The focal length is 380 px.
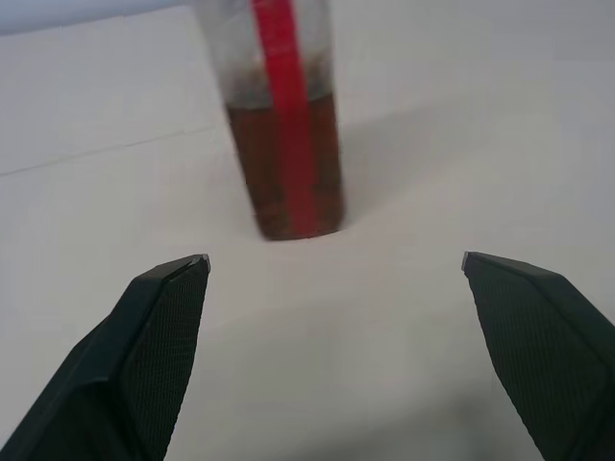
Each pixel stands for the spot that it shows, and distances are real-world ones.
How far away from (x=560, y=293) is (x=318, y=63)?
106 millimetres

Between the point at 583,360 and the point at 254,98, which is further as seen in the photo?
the point at 254,98

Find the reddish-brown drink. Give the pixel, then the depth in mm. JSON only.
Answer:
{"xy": [287, 162], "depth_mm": 156}

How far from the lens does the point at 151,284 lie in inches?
2.93

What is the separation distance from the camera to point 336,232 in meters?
0.186

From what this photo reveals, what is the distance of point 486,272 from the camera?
0.301 ft

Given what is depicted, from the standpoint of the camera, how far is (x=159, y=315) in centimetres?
6.9

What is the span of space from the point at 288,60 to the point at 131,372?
4.33 inches

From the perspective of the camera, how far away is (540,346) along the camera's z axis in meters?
0.071

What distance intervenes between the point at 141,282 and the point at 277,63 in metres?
0.091

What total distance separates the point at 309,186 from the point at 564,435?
122 mm

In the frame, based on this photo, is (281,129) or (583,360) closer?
(583,360)

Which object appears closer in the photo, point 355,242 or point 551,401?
point 551,401

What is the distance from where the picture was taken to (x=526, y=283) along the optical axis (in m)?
0.076

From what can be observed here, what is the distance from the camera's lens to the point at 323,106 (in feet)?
0.476

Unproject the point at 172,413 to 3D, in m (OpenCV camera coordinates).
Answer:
(-0.027, 0.036, 0.074)

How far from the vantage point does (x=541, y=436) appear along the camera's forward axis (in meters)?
0.070

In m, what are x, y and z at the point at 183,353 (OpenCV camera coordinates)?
(-0.027, 0.026, 0.081)
